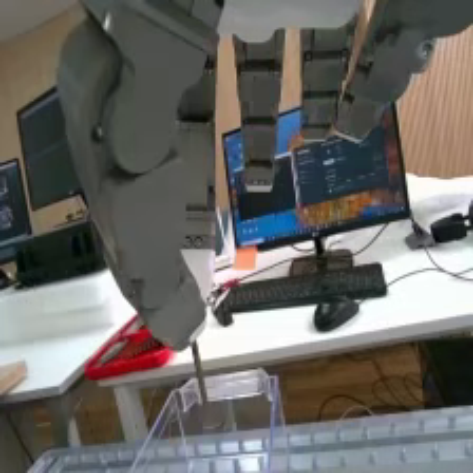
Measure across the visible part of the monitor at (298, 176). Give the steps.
Real size ≈ 53.1 cm
Opposite edges: (229, 186), (401, 162)
Size in pixels = √((401 − 229)² + (186 − 162)²) = 174 px
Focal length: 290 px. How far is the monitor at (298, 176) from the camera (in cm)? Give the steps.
Distance = focal length × real size / size in pixels = 290 × 53.1 / 174 = 88.5 cm
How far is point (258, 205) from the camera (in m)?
0.977
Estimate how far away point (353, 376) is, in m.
1.693
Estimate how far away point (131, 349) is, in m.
0.713
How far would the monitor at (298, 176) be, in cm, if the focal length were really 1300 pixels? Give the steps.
Distance = focal length × real size / size in pixels = 1300 × 53.1 / 174 = 396.7 cm
